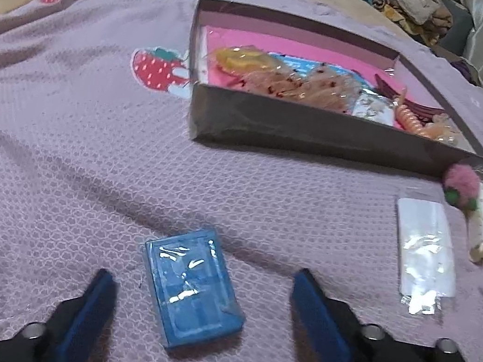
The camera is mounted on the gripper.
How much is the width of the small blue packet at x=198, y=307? 1.1 inches.
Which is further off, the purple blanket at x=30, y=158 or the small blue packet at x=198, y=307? The purple blanket.
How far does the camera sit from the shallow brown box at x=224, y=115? 6.3 inches.
